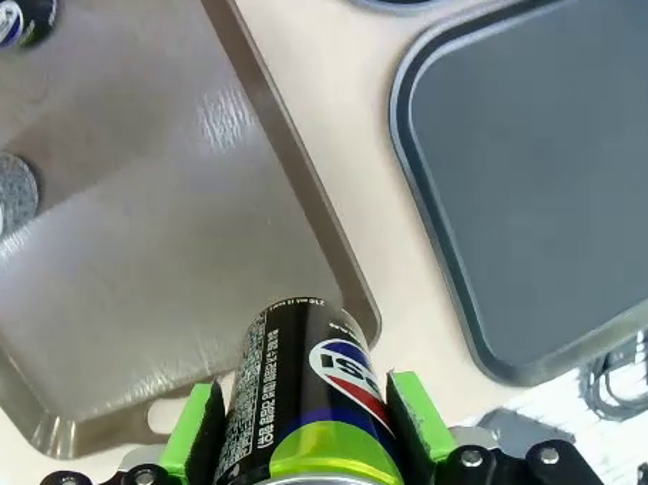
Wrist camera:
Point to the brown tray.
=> (154,182)
